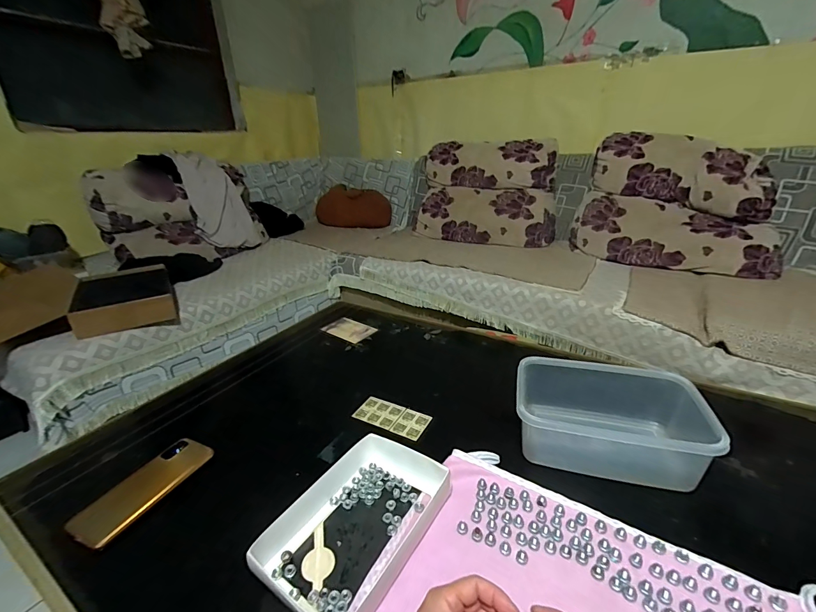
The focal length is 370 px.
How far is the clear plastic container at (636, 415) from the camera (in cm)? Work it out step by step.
Edge pixels: (516, 407), (730, 441)
Real size across the view ≈ 32.1 cm
Size in pixels = sqrt((730 - 516)^2 + (441 - 407)^2) = 217 px
Distance = focal length * real size / size in pixels = 370 * 32.1 / 217 = 54.7 cm
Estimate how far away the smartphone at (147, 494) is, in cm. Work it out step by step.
Edge pixels: (76, 541), (197, 441)
Real size across the view ≈ 20.9 cm
Size in pixels = sqrt((197 - 76)^2 + (541 - 441)^2) = 157 px
Distance = focal length * real size / size in pixels = 370 * 20.9 / 157 = 49.3 cm
